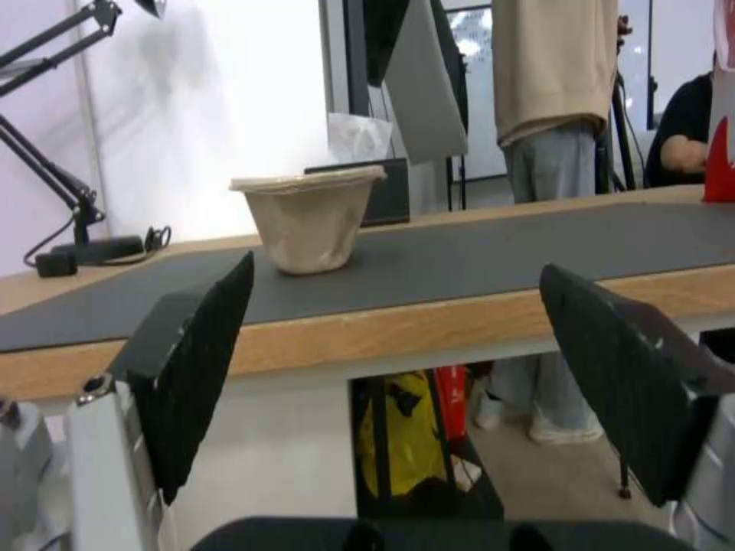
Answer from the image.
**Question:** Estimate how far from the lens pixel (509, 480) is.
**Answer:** Approximately 132.6 centimeters.

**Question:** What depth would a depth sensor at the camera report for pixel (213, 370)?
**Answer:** Approximately 10.3 centimeters.

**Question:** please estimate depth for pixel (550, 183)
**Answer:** Approximately 124.2 centimeters.

